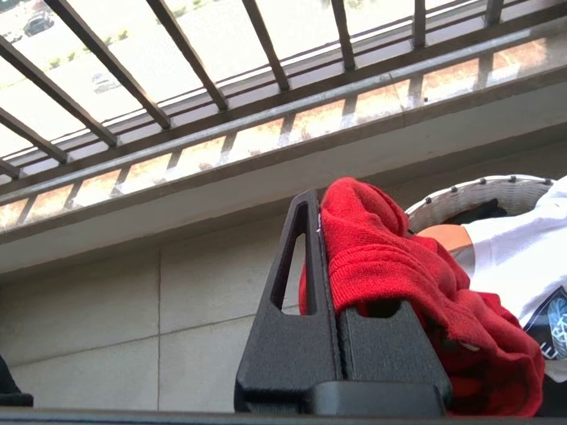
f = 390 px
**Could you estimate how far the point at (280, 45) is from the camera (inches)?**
Approximately 27.8 inches

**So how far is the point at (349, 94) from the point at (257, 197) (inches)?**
Approximately 12.6 inches

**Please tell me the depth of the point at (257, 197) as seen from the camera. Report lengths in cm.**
Approximately 91.3 centimetres

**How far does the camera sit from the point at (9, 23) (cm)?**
Approximately 59.1 centimetres

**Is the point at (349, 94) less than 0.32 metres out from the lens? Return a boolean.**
False

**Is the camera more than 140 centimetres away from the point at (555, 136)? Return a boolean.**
False

